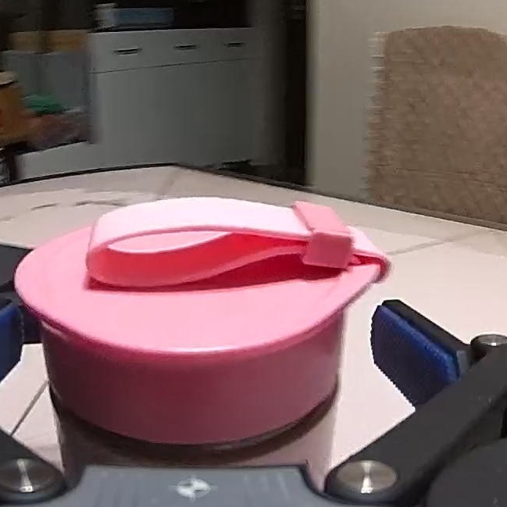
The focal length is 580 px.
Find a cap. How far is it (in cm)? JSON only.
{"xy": [194, 347], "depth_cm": 11.5}
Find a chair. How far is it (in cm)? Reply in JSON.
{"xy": [467, 120], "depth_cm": 112.7}
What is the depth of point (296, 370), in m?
0.123
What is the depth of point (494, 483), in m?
0.048
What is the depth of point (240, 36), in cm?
312.3
